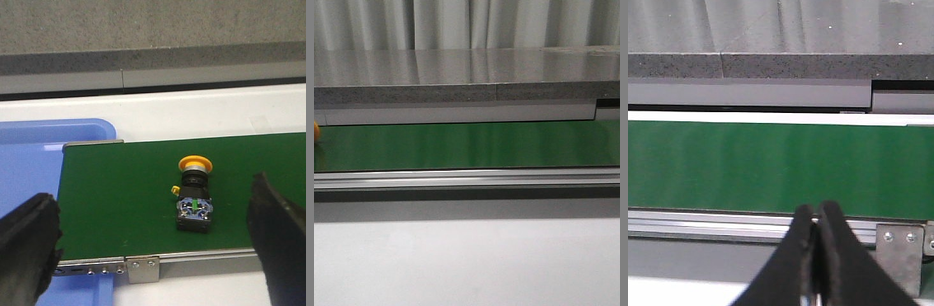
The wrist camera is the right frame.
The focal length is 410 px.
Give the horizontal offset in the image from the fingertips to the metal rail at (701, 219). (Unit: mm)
For the metal rail at (701, 219): 90 millimetres to the left.
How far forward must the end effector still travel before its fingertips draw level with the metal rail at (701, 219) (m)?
Still 0.167 metres.
